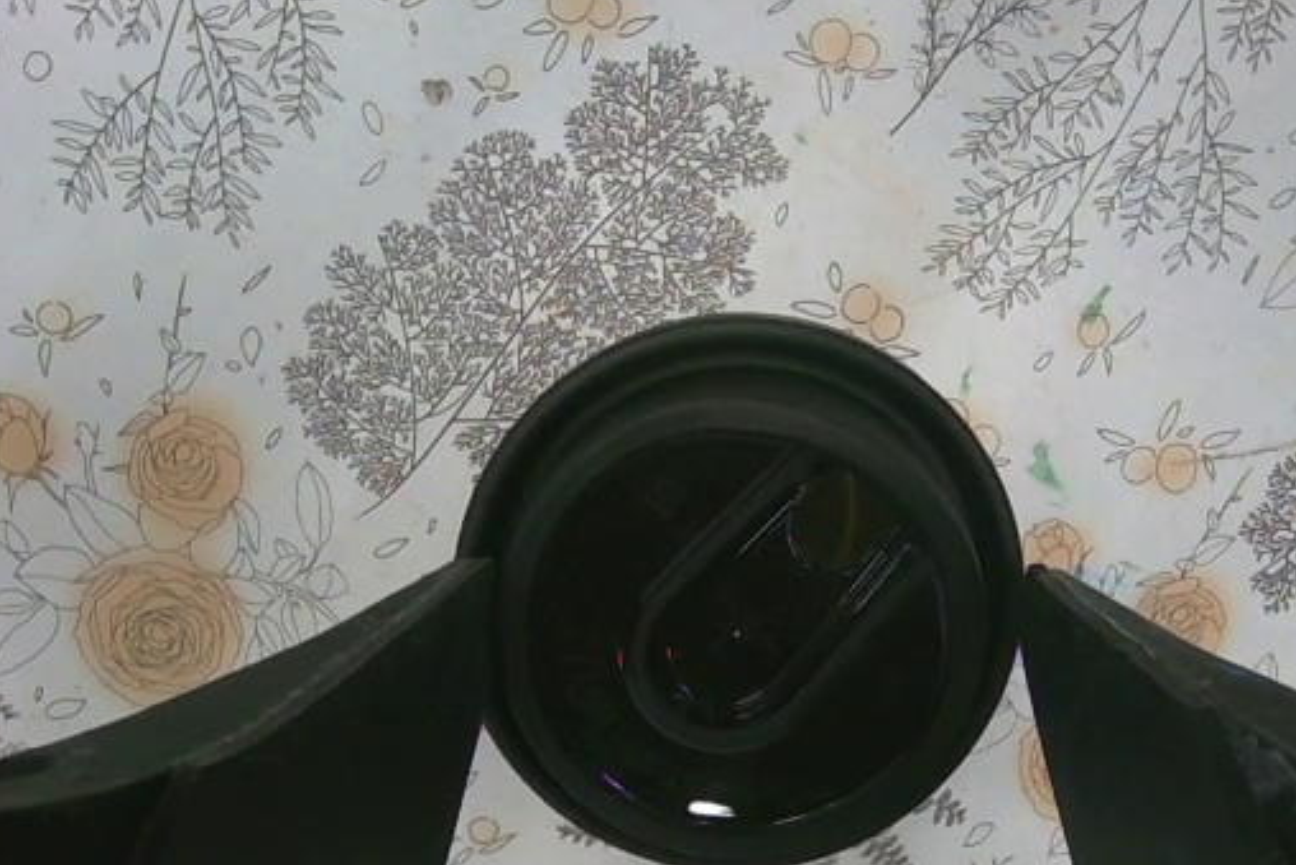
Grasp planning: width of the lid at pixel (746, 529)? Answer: roughly 7.8 centimeters
